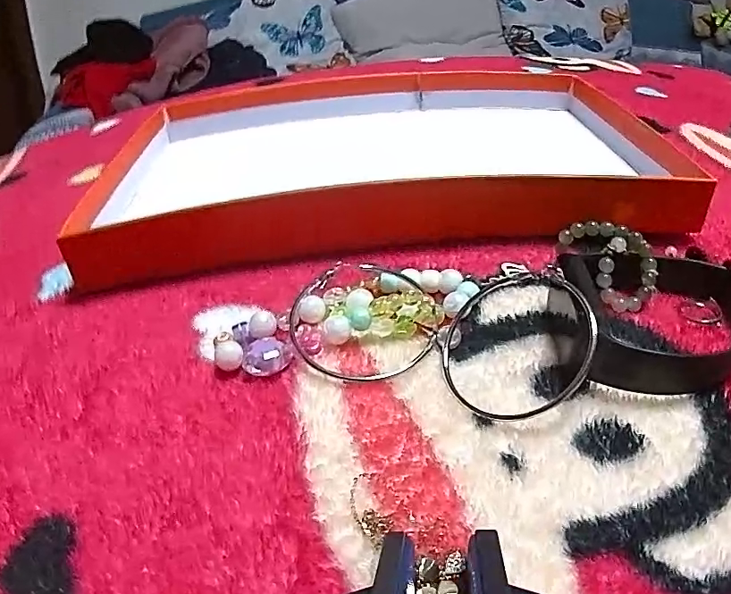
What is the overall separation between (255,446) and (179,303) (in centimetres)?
8.7

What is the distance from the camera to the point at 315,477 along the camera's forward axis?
0.143 m

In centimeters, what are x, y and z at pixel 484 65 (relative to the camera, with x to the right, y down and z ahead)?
(11.2, -24.2, 52.1)

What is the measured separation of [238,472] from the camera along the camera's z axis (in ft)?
0.480

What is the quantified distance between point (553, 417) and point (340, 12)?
5.965 ft

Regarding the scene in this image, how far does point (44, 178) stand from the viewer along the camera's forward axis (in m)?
0.395

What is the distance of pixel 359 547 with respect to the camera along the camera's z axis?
124 millimetres

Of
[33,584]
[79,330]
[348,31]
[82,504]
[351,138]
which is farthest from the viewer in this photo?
[348,31]

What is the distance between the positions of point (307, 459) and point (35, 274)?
0.683 ft

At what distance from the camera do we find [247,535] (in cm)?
13.0

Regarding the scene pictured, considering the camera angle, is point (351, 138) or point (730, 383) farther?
point (351, 138)

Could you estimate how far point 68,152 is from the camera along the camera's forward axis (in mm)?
444

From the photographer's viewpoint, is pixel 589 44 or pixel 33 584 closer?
pixel 33 584

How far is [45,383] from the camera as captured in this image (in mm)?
187

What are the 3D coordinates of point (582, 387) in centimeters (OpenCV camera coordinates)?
(6.7, 2.7, 16.0)

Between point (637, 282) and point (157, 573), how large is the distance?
0.625ft

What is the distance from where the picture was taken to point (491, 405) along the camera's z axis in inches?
6.20
